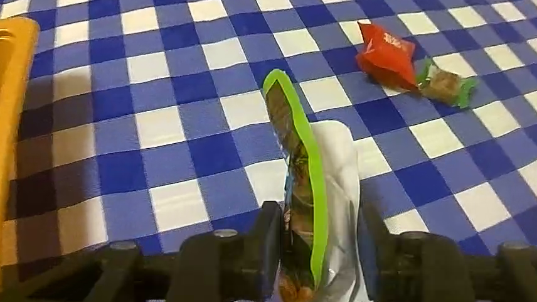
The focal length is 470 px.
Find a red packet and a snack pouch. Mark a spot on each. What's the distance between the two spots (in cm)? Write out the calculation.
Red packet: pixel (384, 58), depth: about 30.3 cm
Snack pouch: pixel (304, 233), depth: about 13.6 cm
Gap across the image: about 8.1 cm
Depth gap = 30.3 - 13.6 = 16.7 cm
Straight-line distance = sqrt(gap across the image^2 + depth gap^2) = sqrt(8.1^2 + 16.7^2) = 18.6 cm
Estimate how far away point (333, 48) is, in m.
0.348
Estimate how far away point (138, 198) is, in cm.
23.5
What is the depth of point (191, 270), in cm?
8.3
